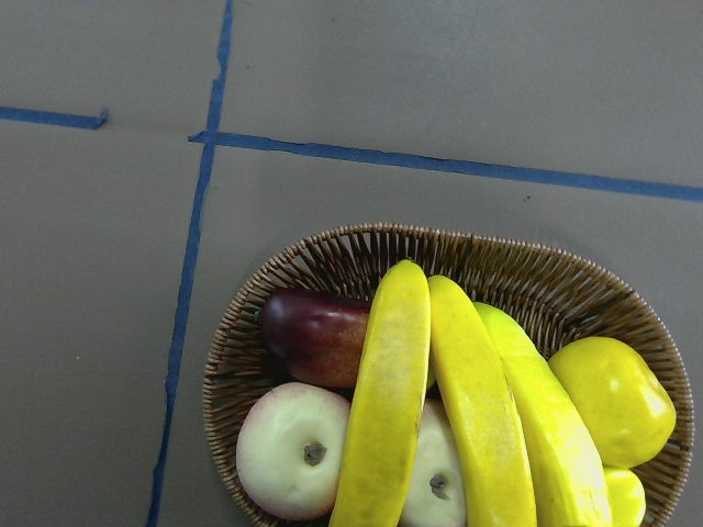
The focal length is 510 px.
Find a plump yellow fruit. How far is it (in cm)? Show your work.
Pixel: (389, 394)
Edges: (355, 390), (422, 403)
Apparent size = sqrt((422 - 355)^2 + (403 - 390)^2) = 68 px
Physical size: about 3.6 cm
Distance from the camera = focal length * physical size / apparent size = 510 * 3.6 / 68 = 27.0 cm
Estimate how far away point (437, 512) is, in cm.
29.1
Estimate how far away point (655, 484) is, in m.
0.325
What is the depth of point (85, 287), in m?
0.394
